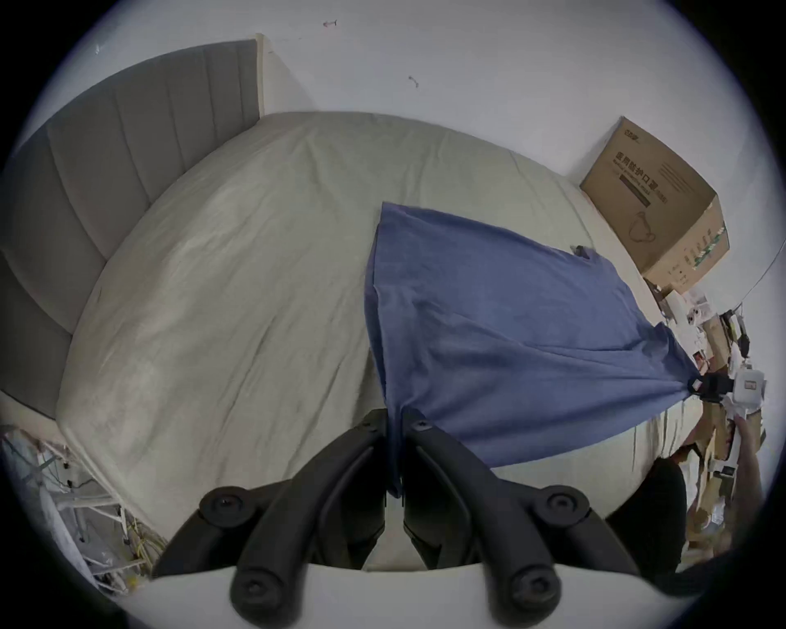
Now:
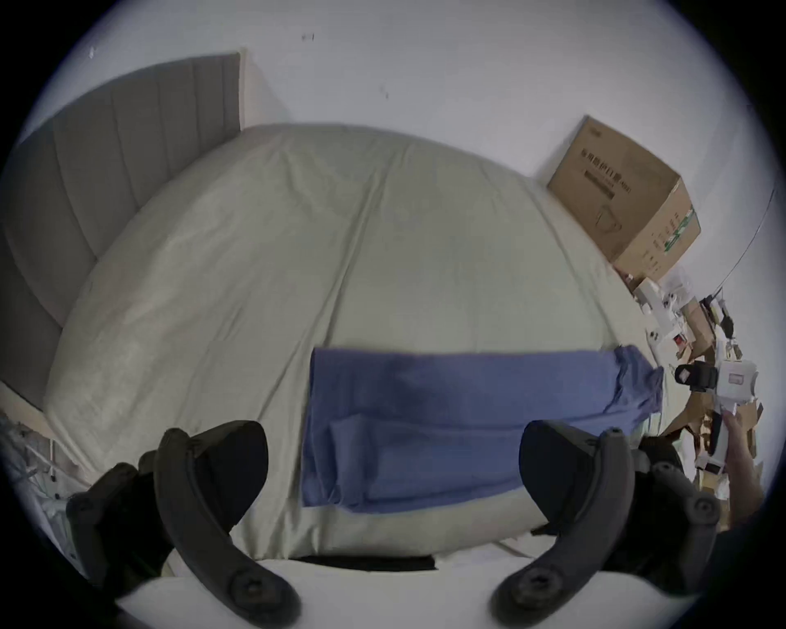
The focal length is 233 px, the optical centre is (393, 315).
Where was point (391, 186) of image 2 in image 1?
[427, 185]
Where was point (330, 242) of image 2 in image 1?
[365, 252]
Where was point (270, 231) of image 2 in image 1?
[297, 236]
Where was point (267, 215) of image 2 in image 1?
[293, 216]
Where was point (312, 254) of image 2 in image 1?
[346, 266]
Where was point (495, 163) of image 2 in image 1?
[528, 160]
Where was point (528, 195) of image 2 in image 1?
[563, 197]
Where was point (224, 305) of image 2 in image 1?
[247, 325]
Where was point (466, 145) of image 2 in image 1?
[499, 140]
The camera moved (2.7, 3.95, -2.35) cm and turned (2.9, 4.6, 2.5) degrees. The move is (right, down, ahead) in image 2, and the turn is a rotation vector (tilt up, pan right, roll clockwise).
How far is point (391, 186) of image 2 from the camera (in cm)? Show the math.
Match in image 1: (427, 185)
Lens distortion: too large to triangulate
Depth by eye ≈ 44.6 cm
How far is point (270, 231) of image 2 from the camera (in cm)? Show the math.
Match in image 1: (297, 236)
Lens distortion: too large to triangulate
Depth by eye ≈ 30.1 cm
